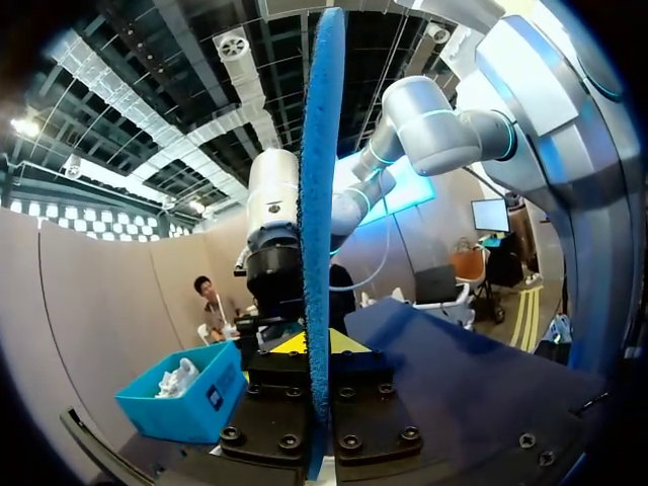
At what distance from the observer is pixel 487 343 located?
0.329m

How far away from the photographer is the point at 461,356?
1.130 ft

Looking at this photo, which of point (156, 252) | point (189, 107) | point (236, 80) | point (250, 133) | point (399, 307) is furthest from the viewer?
point (250, 133)

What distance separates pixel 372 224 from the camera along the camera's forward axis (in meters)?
2.049

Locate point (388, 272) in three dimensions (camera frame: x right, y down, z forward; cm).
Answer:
(67.7, 25.5, 210.6)

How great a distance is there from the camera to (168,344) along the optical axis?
1.745 m

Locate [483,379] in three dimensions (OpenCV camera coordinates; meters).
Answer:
(0.289, 0.235, 0.245)

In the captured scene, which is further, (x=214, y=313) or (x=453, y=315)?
(x=214, y=313)

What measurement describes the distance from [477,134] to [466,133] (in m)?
0.042

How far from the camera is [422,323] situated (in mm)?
583

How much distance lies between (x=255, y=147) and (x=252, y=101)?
1.984 m

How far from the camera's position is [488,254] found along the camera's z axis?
148.3 cm

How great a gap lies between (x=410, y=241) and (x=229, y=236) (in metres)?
2.072

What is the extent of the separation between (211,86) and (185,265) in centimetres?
414.2

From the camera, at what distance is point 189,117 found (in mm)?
3953

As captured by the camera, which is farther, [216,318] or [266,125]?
[266,125]

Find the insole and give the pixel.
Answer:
[319,234]

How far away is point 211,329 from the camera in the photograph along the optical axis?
6.901 feet
